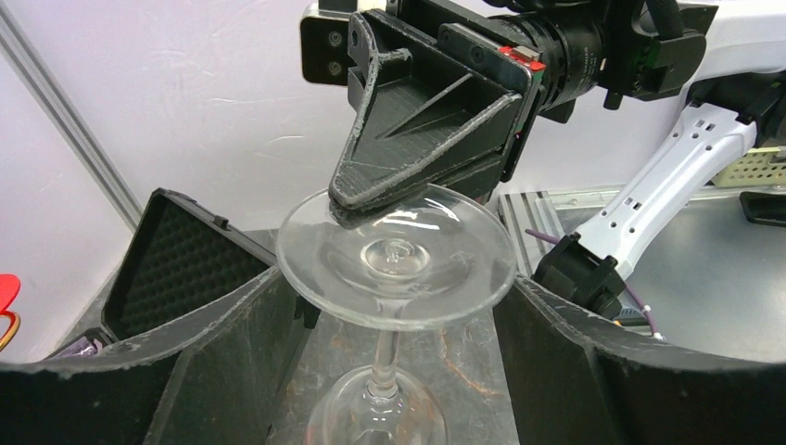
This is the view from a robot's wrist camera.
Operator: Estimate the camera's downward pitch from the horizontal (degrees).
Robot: 40°.
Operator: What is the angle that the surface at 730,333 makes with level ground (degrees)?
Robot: 0°.
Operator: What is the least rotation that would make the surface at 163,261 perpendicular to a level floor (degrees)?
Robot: 43°.
